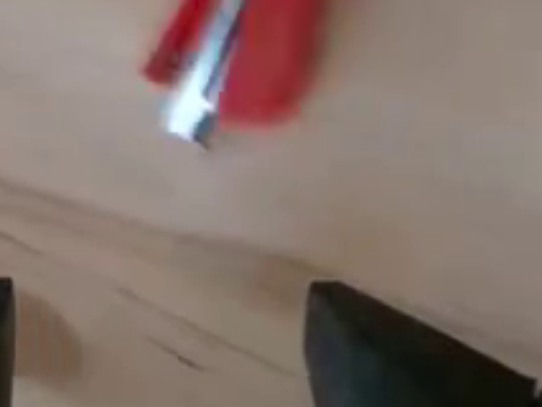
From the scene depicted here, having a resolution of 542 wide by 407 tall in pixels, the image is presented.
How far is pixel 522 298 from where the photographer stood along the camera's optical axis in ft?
0.485

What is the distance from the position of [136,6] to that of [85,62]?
15mm

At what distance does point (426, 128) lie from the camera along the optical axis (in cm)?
14.9

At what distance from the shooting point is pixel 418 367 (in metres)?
0.085

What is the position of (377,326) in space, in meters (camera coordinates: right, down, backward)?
(0.011, 0.013, -0.094)

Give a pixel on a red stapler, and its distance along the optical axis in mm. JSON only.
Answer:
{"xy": [248, 49], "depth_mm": 142}

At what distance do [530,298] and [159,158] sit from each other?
0.225 feet

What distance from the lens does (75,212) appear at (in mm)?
161

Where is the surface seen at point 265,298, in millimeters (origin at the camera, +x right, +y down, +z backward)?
(-2, 18, -155)

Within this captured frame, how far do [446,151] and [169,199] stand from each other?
50mm

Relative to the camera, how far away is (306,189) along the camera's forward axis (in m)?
0.153

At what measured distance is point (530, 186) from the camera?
0.147 meters

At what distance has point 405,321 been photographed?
0.320 feet

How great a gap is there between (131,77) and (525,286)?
0.078m

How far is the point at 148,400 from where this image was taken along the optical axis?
0.525 ft
